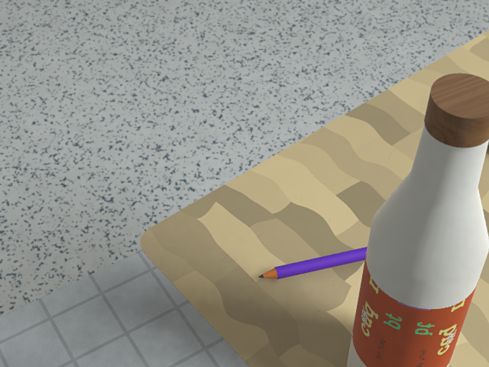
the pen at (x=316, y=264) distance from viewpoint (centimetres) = 55.8
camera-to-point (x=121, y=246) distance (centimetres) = 158.8
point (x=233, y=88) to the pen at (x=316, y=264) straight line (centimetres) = 140.3
